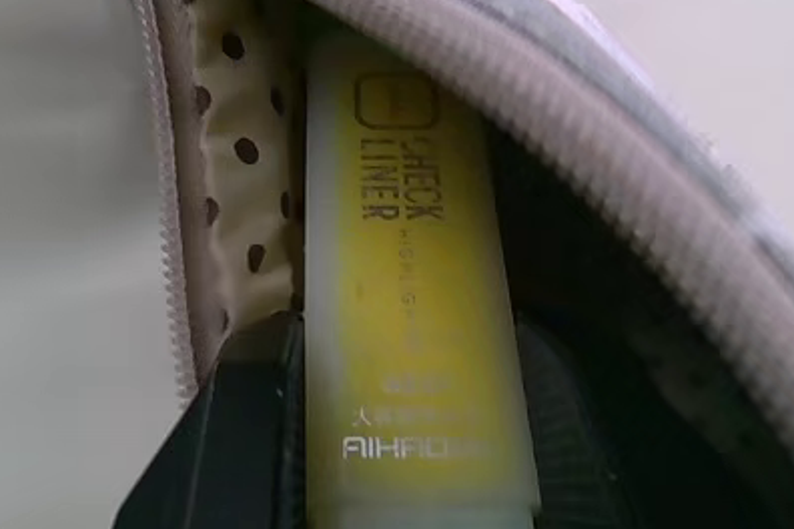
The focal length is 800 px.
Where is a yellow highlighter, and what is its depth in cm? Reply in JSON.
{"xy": [422, 463], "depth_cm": 7.8}
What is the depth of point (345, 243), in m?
0.093
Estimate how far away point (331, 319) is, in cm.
8.8
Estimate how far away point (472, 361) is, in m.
0.084
